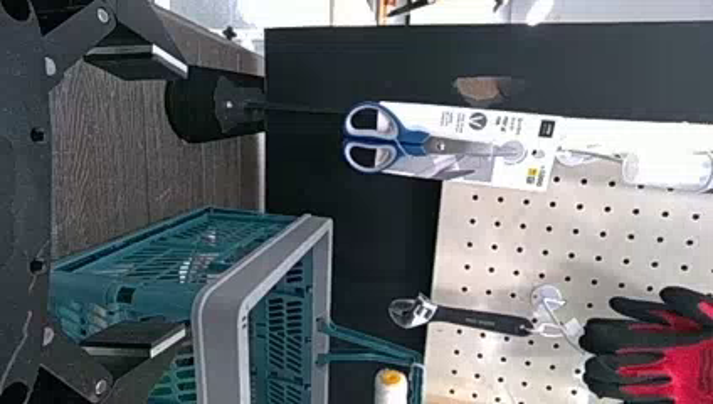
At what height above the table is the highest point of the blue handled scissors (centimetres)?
30.4 cm.

